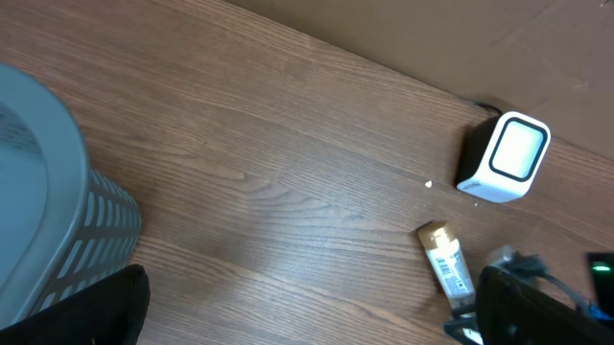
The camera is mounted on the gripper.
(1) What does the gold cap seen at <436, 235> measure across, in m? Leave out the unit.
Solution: 0.042
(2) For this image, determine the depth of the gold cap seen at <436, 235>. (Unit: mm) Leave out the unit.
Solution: 448
